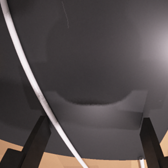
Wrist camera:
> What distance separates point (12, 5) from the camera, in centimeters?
Approximately 8.2 centimeters.
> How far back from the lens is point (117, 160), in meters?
Approximately 0.148 meters.
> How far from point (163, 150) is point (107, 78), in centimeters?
Approximately 12.8 centimeters.
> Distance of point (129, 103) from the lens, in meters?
Approximately 0.107 meters.
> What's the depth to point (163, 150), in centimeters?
Approximately 13.5 centimeters.
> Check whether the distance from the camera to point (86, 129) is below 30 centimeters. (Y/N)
Y.
